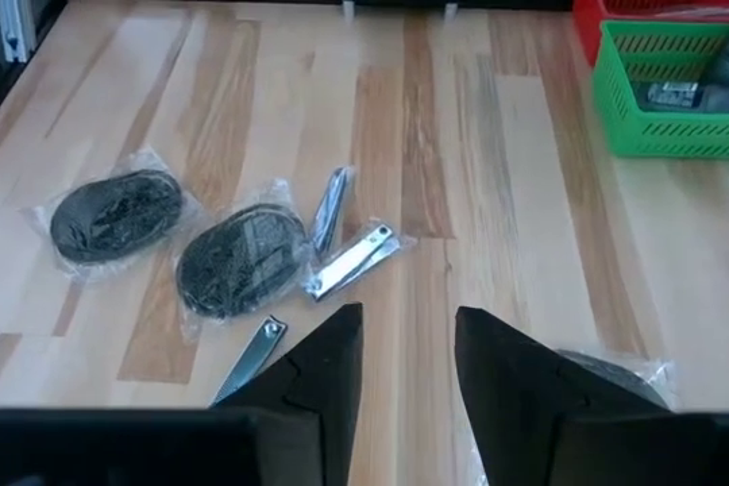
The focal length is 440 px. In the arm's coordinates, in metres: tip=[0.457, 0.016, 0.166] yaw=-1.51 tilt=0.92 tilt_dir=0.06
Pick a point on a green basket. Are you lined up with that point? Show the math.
Green basket: at (654, 51)
Spot straight below the gripper: (385, 434)
Error right in the picture ~ 0.238 m
Error up in the picture ~ 0.306 m
Picture right, in the arm's axes = (cos(yaw), sin(yaw)) = (cos(-1.51), sin(-1.51)) = (0.061, -0.998)
Picture up, in the arm's axes = (-sin(yaw), cos(yaw)) = (0.998, 0.061)
Move = error right * picture right + error up * picture up = 0.238 * (0.061, -0.998) + 0.306 * (0.998, 0.061) = (0.320, -0.219) m
Goal = tip + move = (0.457, 0.016) + (0.320, -0.219) = (0.777, -0.203) m
Length of the move = sqrt(0.320**2 + (-0.219)**2) = 0.388 m
Lined up (within 0.02 m)? 0.388 >= 0.02, so no
